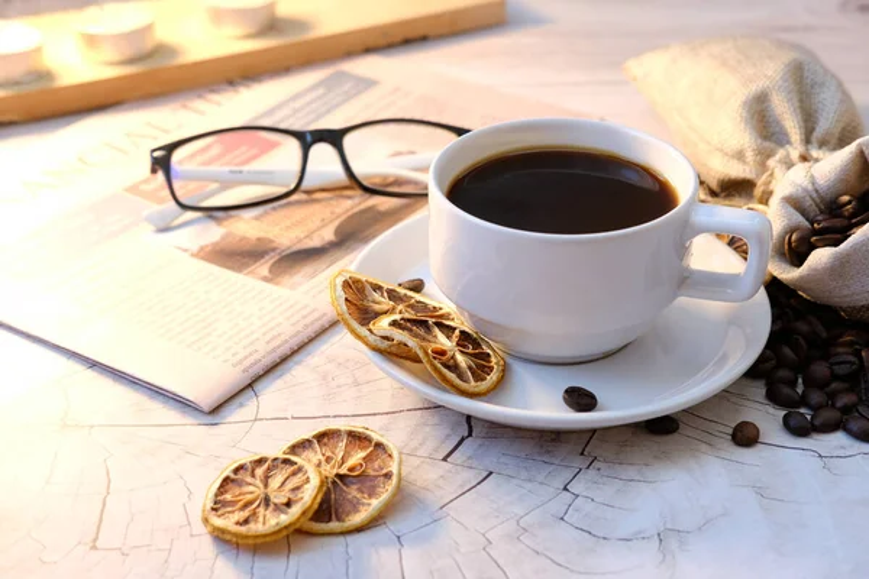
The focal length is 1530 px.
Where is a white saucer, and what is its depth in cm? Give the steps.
Pixel: (616, 379)
Endpoints: (370, 351), (752, 362)
Span in the image = sqrt((752 - 370)^2 + (362 - 351)^2) = 382 px
Actual span: about 13.5 cm
Distance = focal length * actual span / span in the image = 1530 * 13.5 / 382 = 54.1 cm
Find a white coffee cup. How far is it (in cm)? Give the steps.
Pixel: (580, 267)
Endpoints: (429, 246), (768, 255)
Span in the image = sqrt((768 - 429)^2 + (255 - 246)^2) = 339 px
Actual span: about 11.6 cm
Distance = focal length * actual span / span in the image = 1530 * 11.6 / 339 = 52.4 cm
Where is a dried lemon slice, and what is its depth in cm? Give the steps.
Pixel: (448, 352)
Endpoints: (380, 317), (500, 379)
Span in the image = sqrt((500 - 380)^2 + (379 - 317)^2) = 135 px
Actual span: about 4.7 cm
Distance = focal length * actual span / span in the image = 1530 * 4.7 / 135 = 53.3 cm
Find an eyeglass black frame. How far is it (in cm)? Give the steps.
Pixel: (304, 142)
Endpoints: (151, 171), (469, 130)
Span in the image = sqrt((469 - 151)^2 + (171 - 130)^2) = 321 px
Actual span: about 14.4 cm
Distance = focal length * actual span / span in the image = 1530 * 14.4 / 321 = 68.6 cm
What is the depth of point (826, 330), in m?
0.568
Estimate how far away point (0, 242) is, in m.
0.645
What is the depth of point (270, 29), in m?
0.819
